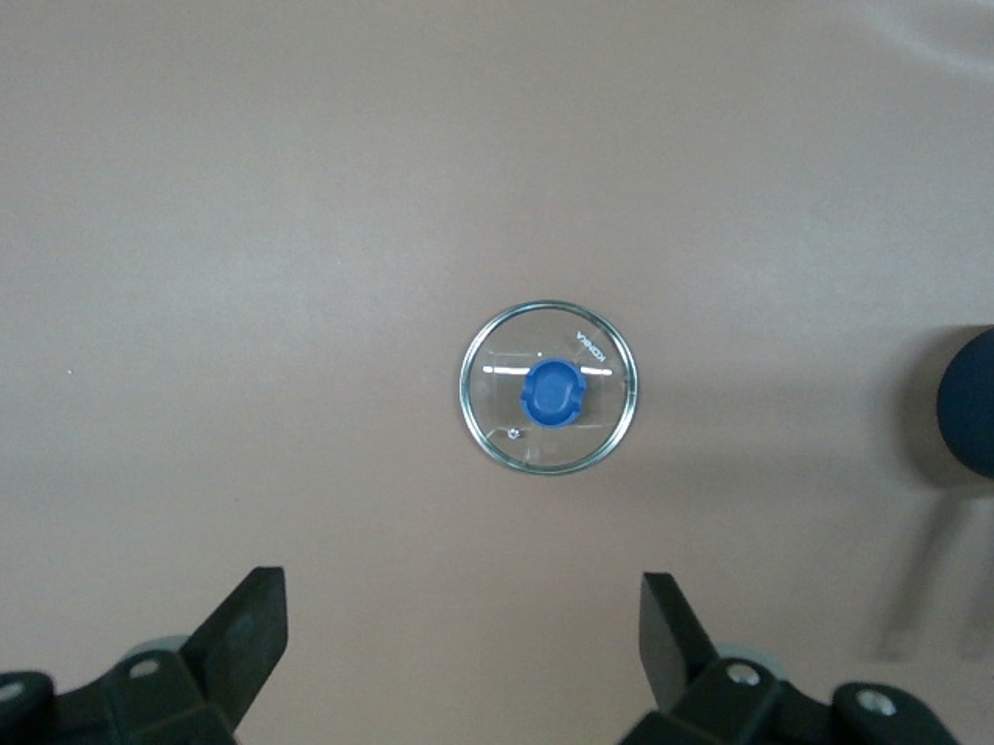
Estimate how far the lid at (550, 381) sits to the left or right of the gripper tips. 5.4 centimetres to the right
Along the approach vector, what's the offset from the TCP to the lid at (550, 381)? 38.5 centimetres
